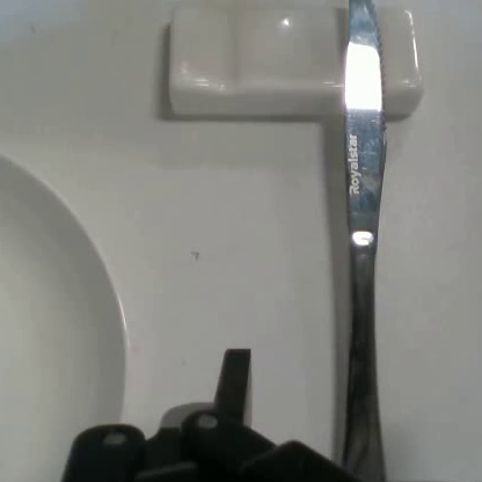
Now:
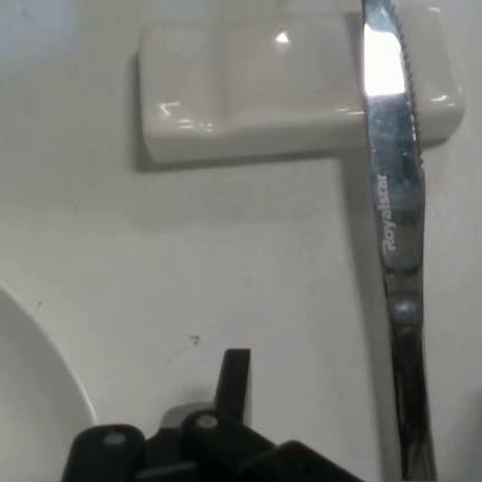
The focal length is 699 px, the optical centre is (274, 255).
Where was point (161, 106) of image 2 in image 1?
[184, 66]
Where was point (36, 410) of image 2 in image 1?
[71, 292]
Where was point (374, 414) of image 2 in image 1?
[332, 323]
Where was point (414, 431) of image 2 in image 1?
[361, 337]
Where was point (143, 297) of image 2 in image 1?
[158, 217]
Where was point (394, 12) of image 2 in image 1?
[373, 10]
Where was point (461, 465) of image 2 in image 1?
[395, 367]
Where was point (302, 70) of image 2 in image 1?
[299, 49]
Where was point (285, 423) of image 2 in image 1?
[262, 324]
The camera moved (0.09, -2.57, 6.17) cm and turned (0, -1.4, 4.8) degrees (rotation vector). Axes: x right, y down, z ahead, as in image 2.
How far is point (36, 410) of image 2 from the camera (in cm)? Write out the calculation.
In image 1: (71, 292)
Lens distortion: small
With the camera's turn undone = (71, 292) rotated by (0, 1.4, -4.8) degrees = (93, 308)
Disparity in y = 308 - 410 = -102 px
Pixels from centre = 308 - 255 = 53 px
Depth = (focal length × move down - pixels from centre × move ahead) / disparity = (699 × (-2.57) - 53 × 6.17) / (-102) = (-1796.43 - 327.01) / (-102) = -2123.44 / (-102) = 20.8 cm
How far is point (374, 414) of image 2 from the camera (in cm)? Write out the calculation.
In image 1: (332, 323)
Lens distortion: small
With the camera's turn undone = (332, 323) rotated by (0, 1.4, -4.8) degrees = (355, 317)
Disparity in y = 317 - 414 = -97 px
Pixels from centre = 317 - 255 = 62 px
Depth = (focal length × move down - pixels from centre × move ahead) / disparity = (699 × (-2.57) - 62 × 6.17) / (-97) = (-1796.43 - 382.54) / (-97) = -2178.97 / (-97) = 22.5 cm
